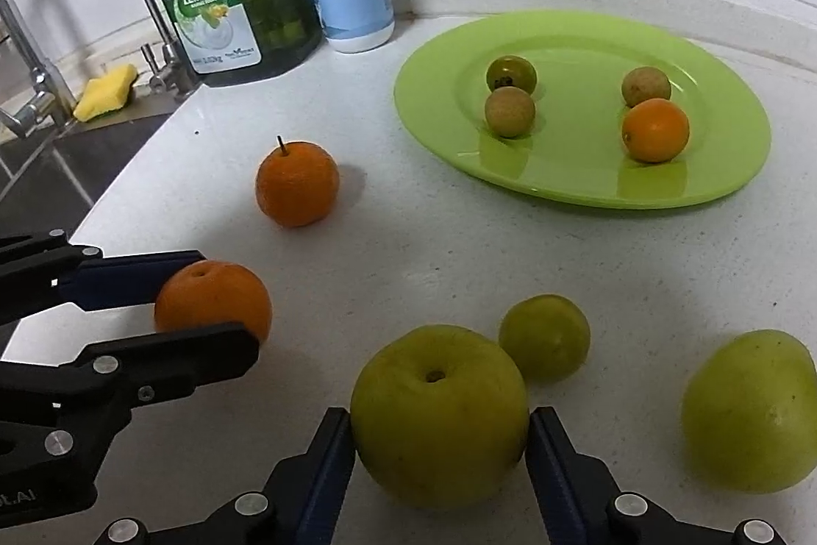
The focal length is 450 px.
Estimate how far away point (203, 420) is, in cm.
15.8
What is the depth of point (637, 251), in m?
0.18
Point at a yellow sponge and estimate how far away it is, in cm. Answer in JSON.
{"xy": [104, 93], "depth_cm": 39.4}
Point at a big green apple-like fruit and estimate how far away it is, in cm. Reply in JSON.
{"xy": [439, 401], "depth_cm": 10.1}
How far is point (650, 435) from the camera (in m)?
0.14
